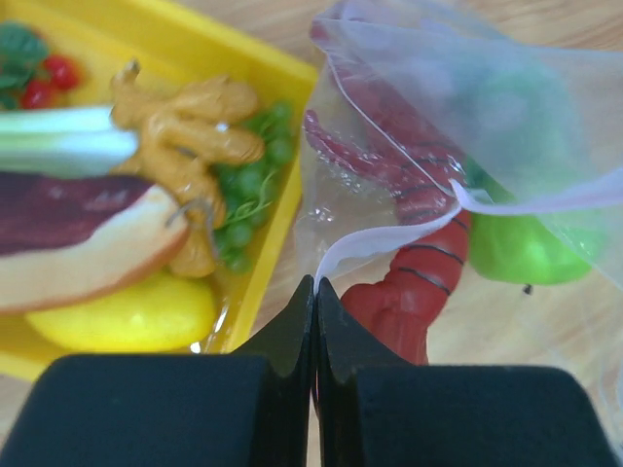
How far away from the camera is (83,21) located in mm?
278

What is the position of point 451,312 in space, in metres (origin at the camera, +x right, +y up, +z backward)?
(0.119, -0.068, -0.338)

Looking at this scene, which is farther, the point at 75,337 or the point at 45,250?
the point at 75,337

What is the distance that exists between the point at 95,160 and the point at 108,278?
85mm

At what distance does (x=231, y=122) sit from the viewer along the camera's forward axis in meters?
0.240

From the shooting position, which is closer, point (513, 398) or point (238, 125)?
point (513, 398)

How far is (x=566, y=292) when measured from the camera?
363 mm

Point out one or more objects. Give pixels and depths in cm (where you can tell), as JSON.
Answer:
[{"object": "toy hot dog", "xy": [78, 243], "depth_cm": 20.4}, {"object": "red lobster", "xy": [414, 287]}, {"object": "pale zip strip", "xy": [389, 236]}]

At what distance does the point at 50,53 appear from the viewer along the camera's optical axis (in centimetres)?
26.3

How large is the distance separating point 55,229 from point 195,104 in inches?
4.16

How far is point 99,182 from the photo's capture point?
0.212 metres

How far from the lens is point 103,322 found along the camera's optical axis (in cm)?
23.0

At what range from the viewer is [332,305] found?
0.114 m

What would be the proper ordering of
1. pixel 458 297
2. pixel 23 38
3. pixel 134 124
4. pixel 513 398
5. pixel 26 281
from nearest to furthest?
1. pixel 513 398
2. pixel 26 281
3. pixel 134 124
4. pixel 23 38
5. pixel 458 297

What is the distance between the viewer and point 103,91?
0.932 ft

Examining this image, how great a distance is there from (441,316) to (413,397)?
0.322 m

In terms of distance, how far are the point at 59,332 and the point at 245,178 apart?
0.487ft

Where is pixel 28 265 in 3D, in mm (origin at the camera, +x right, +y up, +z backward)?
(-154, -15, -199)
